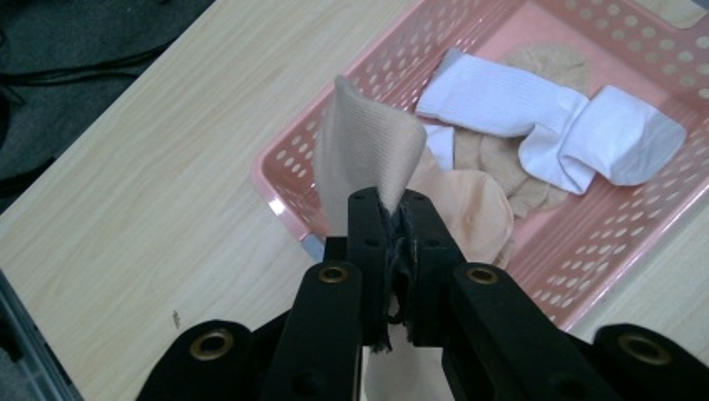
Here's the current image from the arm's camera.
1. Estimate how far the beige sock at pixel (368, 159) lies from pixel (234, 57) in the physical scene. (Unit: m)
About 0.30m
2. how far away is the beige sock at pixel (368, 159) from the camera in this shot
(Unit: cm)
About 13cm
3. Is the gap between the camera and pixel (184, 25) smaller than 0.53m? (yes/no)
No
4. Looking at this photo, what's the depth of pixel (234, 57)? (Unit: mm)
About 365mm
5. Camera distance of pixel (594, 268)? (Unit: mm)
About 222mm
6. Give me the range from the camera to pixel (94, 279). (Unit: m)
About 0.35m
